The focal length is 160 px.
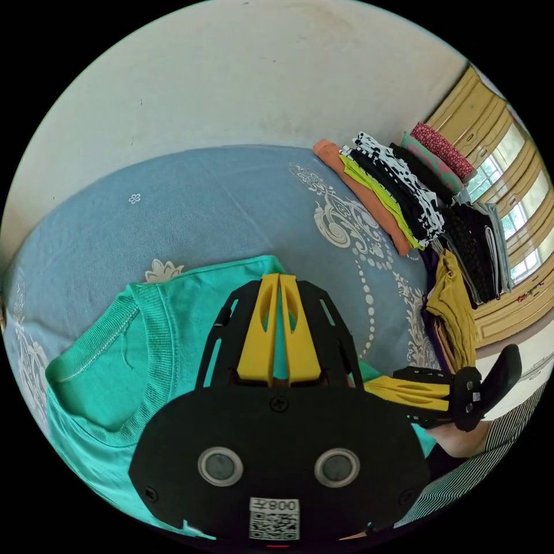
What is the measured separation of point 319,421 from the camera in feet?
0.135

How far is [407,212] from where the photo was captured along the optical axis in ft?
1.170

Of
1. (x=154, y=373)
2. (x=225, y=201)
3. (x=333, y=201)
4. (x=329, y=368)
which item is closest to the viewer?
(x=329, y=368)

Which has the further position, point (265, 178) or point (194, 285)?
point (265, 178)

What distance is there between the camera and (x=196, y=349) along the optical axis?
17.0 cm

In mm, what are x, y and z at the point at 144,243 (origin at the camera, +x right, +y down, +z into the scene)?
(-201, -59, 191)

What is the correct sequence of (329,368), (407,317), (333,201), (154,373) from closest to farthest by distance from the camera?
(329,368) → (154,373) → (407,317) → (333,201)

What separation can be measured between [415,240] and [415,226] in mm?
40

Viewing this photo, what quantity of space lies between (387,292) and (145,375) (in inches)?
18.28

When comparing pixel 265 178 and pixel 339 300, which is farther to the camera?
pixel 265 178

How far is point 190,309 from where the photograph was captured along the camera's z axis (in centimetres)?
18.3

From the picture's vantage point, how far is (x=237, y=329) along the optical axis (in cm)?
7.9

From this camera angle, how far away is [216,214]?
0.253 meters

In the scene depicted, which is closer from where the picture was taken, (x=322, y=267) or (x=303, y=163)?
(x=322, y=267)

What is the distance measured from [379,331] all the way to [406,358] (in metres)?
0.119

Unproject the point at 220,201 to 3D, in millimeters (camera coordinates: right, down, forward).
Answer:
(-107, -149, 266)

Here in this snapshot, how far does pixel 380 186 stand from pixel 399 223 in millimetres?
127

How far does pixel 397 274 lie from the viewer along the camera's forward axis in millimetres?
375

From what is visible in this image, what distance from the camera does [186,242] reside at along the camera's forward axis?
21.7 centimetres

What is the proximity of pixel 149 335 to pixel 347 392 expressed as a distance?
0.648 feet

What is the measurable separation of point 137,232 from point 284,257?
24.7 cm

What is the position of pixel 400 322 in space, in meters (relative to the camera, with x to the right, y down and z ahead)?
(0.286, 0.094, 0.310)

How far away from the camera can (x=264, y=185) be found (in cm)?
32.4
